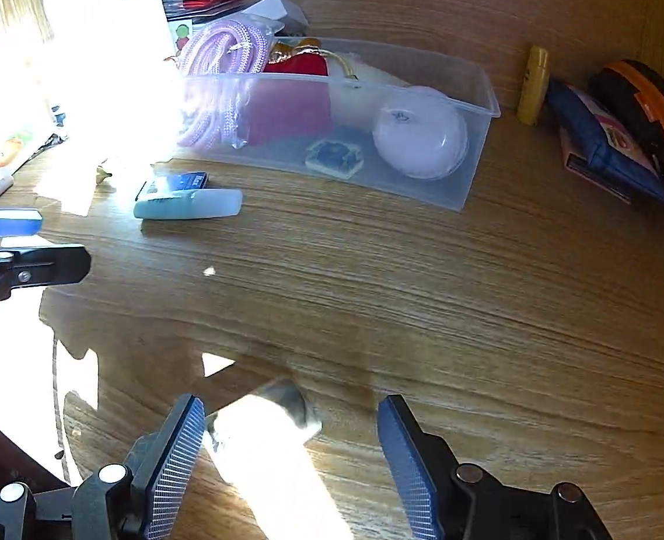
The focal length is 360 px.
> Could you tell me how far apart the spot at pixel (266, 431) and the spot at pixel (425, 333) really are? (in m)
0.080
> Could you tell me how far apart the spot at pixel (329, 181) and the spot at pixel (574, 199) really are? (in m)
0.207
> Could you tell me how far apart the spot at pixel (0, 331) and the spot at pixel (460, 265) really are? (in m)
0.270
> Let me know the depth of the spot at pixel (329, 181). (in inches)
9.4
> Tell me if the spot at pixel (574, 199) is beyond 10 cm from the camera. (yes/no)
yes
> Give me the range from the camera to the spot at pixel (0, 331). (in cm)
14.3
